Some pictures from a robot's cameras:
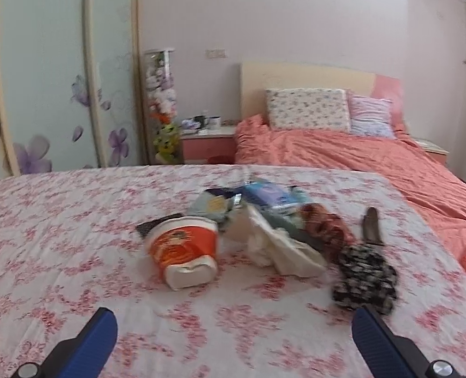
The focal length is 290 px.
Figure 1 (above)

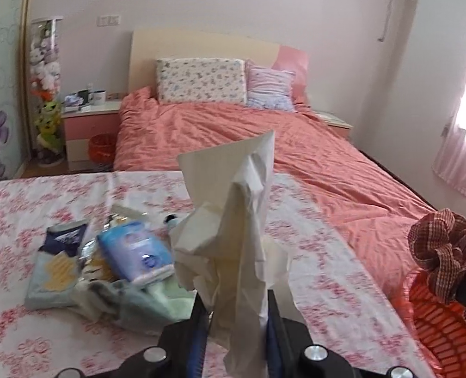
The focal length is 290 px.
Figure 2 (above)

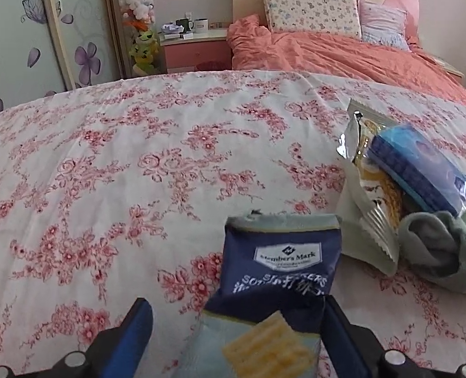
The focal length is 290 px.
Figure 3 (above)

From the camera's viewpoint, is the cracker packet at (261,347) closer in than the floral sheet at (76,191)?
yes

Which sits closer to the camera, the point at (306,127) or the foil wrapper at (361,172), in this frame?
the foil wrapper at (361,172)

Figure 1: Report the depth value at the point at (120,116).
6.5 ft

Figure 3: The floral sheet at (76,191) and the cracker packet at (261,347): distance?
0.6 ft

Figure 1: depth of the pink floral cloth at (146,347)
0.7 ft

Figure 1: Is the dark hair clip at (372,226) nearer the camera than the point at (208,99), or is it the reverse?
the dark hair clip at (372,226)

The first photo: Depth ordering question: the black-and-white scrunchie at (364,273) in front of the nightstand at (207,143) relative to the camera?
yes

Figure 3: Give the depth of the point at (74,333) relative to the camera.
0.4 ft

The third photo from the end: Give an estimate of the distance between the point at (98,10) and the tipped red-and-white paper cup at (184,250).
6.1 ft

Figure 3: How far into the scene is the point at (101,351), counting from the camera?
0.2 ft

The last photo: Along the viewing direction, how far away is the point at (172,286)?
0.4 ft

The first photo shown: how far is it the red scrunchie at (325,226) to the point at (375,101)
7.6 ft

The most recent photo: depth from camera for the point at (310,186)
0.6 ft

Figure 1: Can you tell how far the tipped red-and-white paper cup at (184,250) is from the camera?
1.0 ft

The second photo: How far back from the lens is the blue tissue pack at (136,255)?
0.8 ft

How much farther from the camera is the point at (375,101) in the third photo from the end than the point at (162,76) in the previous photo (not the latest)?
1.1 ft

